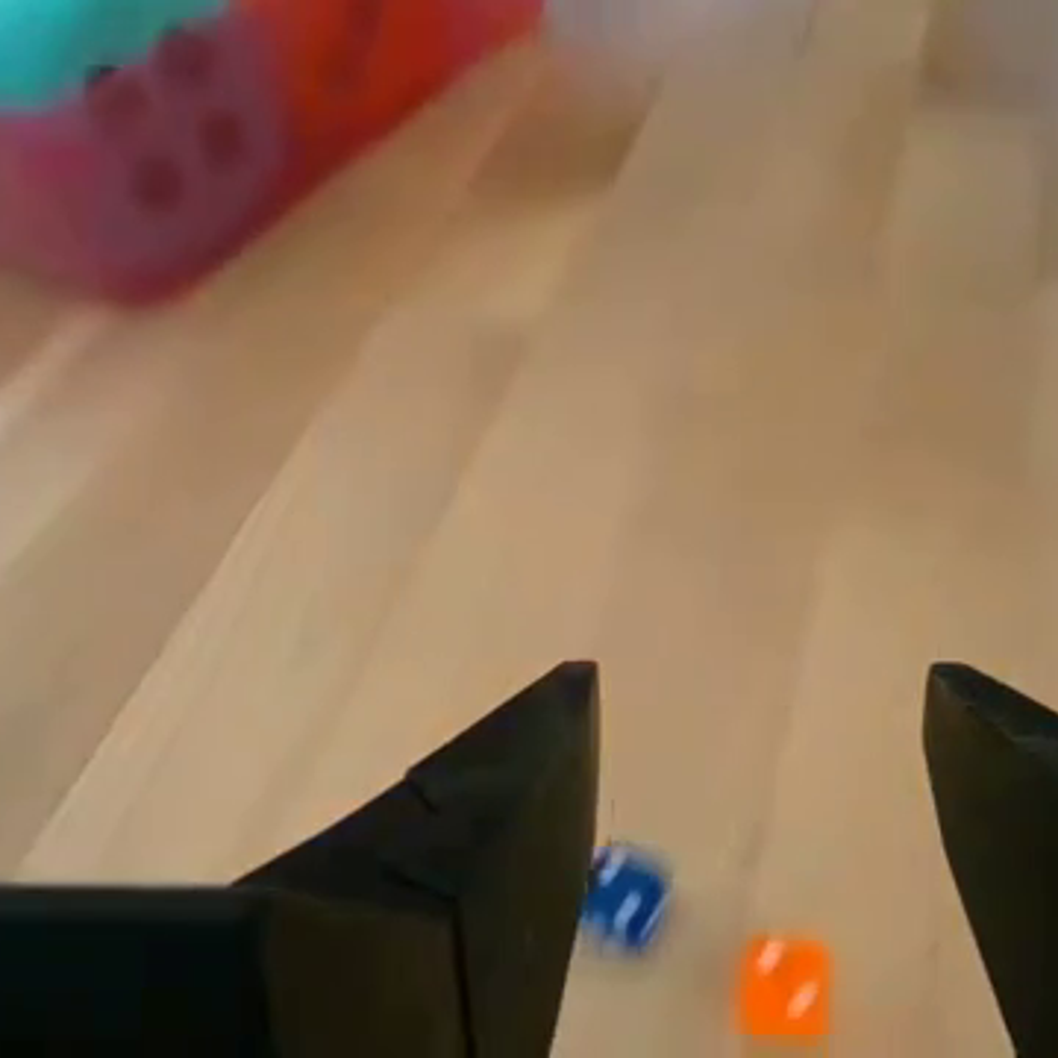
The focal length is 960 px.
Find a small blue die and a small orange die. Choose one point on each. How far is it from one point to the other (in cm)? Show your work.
Small blue die: at (630, 883), depth ≈ 18.9 cm
Small orange die: at (786, 959), depth ≈ 18.5 cm
Gap across the image ≈ 3.3 cm
Depth gap = 18.9 - 18.5 = 0.4 cm
Straight-line distance = sqrt(gap across the image^2 + depth gap^2) = sqrt(3.3^2 + 0.4^2) = 3.3 cm
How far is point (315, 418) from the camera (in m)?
0.27
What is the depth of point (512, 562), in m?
0.24
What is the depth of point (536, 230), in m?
0.32
